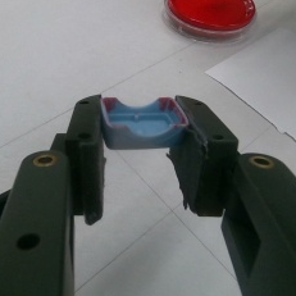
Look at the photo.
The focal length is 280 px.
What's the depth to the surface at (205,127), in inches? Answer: 3.7
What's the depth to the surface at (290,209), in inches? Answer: 2.6
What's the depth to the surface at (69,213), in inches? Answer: 2.5
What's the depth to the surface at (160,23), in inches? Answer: 9.6
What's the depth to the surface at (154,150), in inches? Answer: 6.6
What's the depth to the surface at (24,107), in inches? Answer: 6.8
